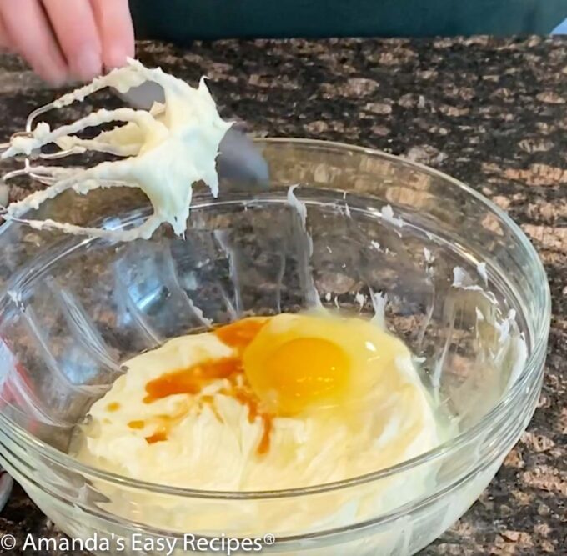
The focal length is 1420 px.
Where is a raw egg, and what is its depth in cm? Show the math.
Location: (315, 361)
Edge pixels: (245, 371), (402, 346)
Span in the image = sqrt((402 - 245)^2 + (371 - 346)^2) = 159 px
Actual span: about 6.7 cm
Depth = focal length * actual span / span in the image = 1420 * 6.7 / 159 = 59.8 cm
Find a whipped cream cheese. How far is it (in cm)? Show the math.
Location: (240, 429)
Edge pixels: (80, 432), (430, 407)
Span in the image = sqrt((430 - 80)^2 + (432 - 407)^2) = 351 px
Actual span: about 14.0 cm
Depth = focal length * actual span / span in the image = 1420 * 14.0 / 351 = 56.6 cm
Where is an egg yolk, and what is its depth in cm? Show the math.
Location: (302, 373)
Edge pixels: (253, 388), (348, 360)
Span in the image = sqrt((348 - 253)^2 + (388 - 360)^2) = 99 px
Actual span: about 4.1 cm
Depth = focal length * actual span / span in the image = 1420 * 4.1 / 99 = 58.8 cm
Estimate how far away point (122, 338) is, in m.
0.633
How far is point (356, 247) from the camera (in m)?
0.646
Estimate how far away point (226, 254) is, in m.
0.655
